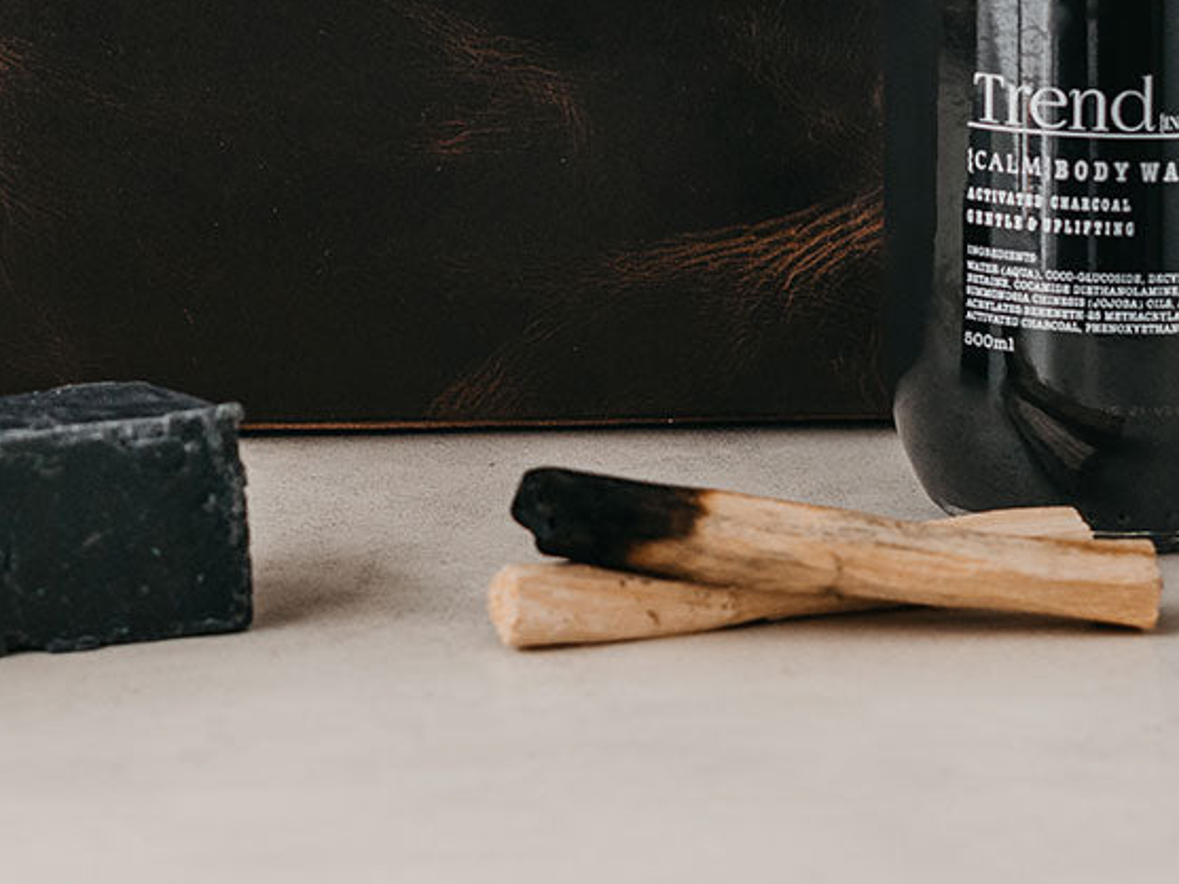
The brown leather bag at (269,30) lies at roughly 73.7 centimeters from the camera.
The camera is separated from the palo santo stick at (835,553) by 64.0 centimeters.
Going straight from the palo santo stick at (835,553) to the brown leather bag at (269,30) covers 14.9 centimeters.
The image puts the surface at (1038,608) at a depth of 64.4 centimeters.
Seen from the camera, the surface at (240,193) lies at a depth of 73.8 centimeters.
The vector from the surface at (240,193) to the surface at (219,210) has a length of 0.5 centimeters.
The image puts the surface at (1095,53) at a depth of 66.0 centimeters.
